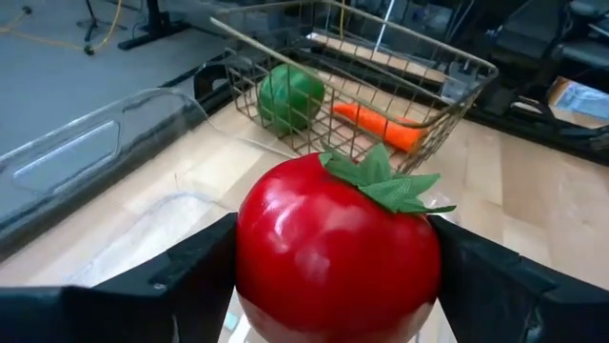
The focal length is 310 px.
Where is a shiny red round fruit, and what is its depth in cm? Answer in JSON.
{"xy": [333, 248], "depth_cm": 7.9}
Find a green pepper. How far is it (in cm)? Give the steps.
Position in the image: (290, 95)
Edges: (261, 81), (313, 117)
Apparent size = sqrt((313 - 261)**2 + (117 - 81)**2) = 63 px
True size ~ 7.9 cm
Distance = focal length * true size / apparent size = 310 * 7.9 / 63 = 38.9 cm
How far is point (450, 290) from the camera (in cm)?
8.8
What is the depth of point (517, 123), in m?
0.483
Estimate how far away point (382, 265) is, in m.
0.079
